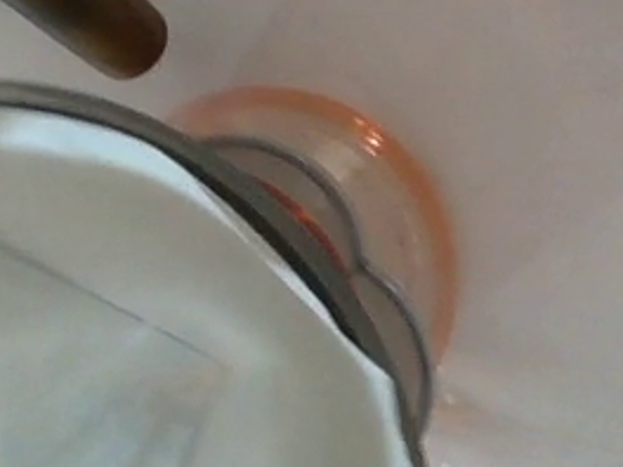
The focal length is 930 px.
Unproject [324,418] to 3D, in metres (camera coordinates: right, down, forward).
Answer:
(0.002, 0.021, 0.110)

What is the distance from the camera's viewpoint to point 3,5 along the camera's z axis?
0.906ft

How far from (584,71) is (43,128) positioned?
176 millimetres

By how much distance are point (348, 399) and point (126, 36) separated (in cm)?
14.2

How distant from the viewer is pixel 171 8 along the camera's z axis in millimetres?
266

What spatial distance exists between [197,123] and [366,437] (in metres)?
0.17

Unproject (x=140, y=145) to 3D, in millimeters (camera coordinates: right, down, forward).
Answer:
(-20, -10, 106)

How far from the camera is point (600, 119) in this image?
0.25 meters

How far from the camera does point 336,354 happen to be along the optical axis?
0.11 metres

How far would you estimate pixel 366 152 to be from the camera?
25.9 cm

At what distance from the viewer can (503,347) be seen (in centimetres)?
26.1

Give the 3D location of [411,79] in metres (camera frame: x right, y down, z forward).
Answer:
(0.028, -0.043, 0.256)

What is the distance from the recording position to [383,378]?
0.10 m

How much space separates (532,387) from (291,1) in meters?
0.13

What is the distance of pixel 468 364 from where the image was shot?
26.4 cm

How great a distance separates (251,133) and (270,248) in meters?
0.16

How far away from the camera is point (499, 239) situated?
0.844 ft
